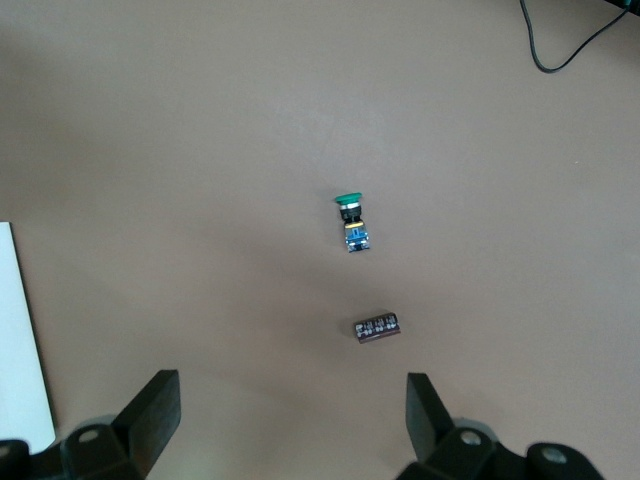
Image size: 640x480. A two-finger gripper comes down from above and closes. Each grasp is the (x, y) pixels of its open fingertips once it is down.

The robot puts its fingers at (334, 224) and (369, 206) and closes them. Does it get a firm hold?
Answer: Yes

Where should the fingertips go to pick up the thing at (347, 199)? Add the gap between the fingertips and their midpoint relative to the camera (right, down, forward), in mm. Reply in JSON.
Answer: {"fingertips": [[336, 224], [369, 218]], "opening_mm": 48, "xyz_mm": [43, -28, 548]}

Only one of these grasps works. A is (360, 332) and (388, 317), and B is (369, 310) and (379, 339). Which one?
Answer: B

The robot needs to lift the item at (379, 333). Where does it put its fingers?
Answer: [[364, 303], [388, 345]]

